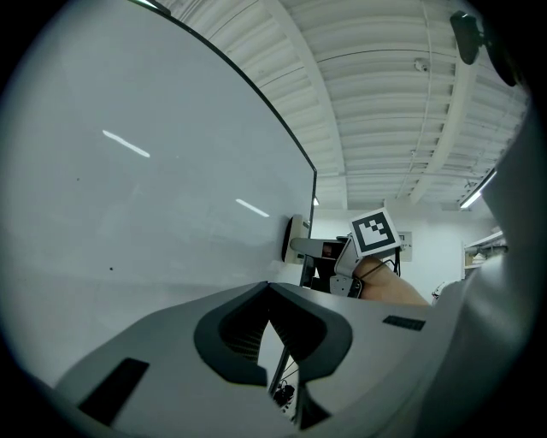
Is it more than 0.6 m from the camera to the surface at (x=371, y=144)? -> yes
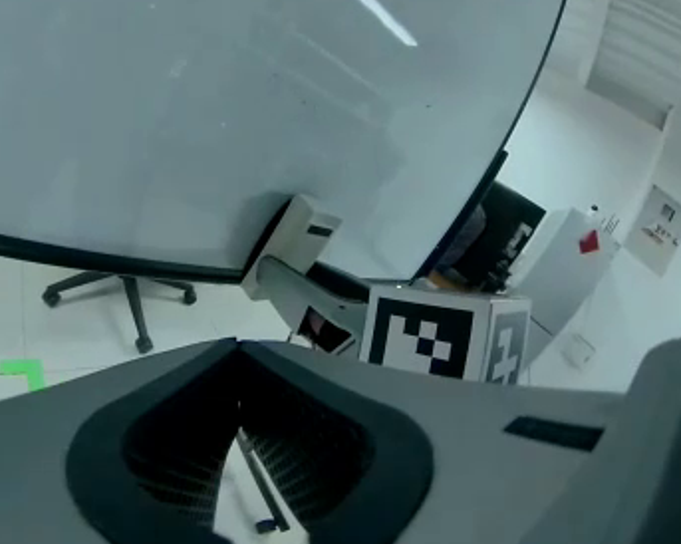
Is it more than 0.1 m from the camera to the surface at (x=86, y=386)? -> no
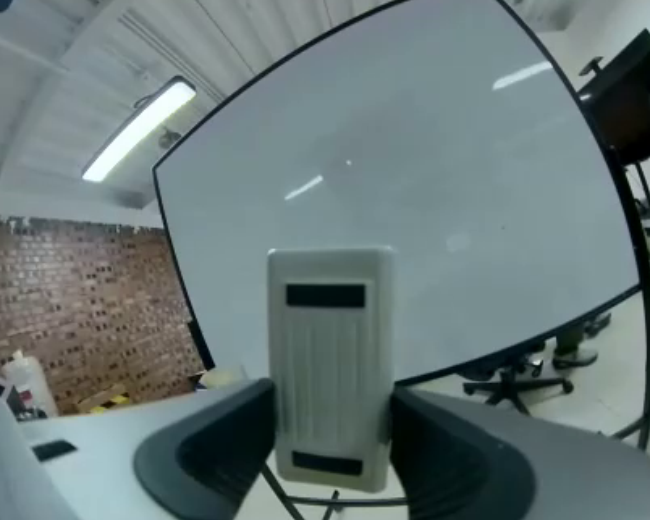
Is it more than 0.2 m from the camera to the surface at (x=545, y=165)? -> yes
